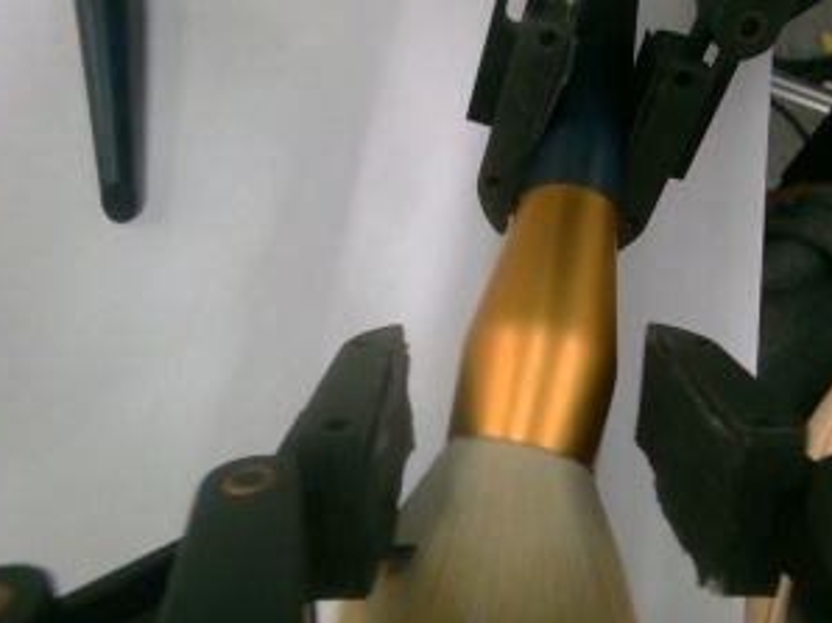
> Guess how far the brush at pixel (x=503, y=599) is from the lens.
approx. 0.062m
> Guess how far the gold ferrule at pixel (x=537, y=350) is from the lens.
approx. 0.087m
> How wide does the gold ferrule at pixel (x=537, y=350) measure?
approx. 0.021m
